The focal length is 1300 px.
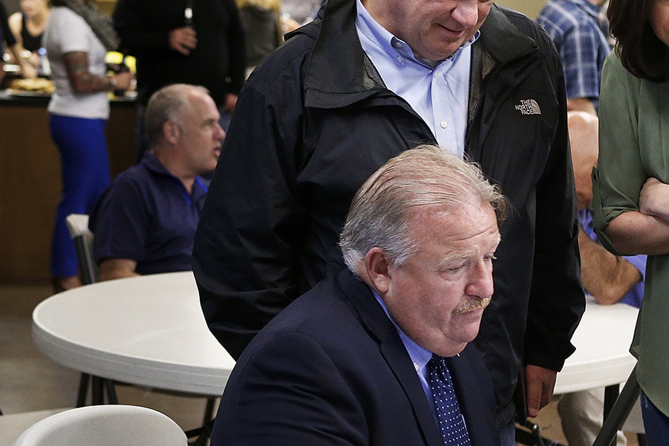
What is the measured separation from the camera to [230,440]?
1.62 m

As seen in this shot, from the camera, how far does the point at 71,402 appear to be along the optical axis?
5.31 m

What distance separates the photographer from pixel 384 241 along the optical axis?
67.1 inches

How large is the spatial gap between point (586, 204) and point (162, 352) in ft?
4.24

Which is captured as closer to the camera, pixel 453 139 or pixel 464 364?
pixel 464 364

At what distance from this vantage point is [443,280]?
66.6 inches

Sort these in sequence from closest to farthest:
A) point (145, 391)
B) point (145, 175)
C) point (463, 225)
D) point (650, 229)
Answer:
point (463, 225) < point (650, 229) < point (145, 175) < point (145, 391)

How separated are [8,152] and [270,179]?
605 cm

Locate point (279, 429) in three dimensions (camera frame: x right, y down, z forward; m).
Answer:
(-0.07, 0.25, 1.56)

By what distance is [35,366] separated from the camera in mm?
5865

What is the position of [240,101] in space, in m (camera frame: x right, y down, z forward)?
(-0.15, -0.20, 2.13)

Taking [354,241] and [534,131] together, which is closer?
[354,241]

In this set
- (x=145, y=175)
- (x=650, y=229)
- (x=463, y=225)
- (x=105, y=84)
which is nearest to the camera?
(x=463, y=225)

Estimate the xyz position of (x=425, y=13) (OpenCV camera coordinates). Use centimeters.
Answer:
(14, -32, 202)

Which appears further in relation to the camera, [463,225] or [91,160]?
[91,160]

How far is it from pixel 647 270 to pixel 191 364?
3.33 feet

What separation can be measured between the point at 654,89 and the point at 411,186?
657 mm

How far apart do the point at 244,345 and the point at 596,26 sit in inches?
149

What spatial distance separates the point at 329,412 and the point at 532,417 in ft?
3.45

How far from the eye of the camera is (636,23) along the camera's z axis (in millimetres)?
2080

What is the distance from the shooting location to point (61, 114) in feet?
23.1

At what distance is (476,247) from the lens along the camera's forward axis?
1701mm

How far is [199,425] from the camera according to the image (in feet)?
16.3
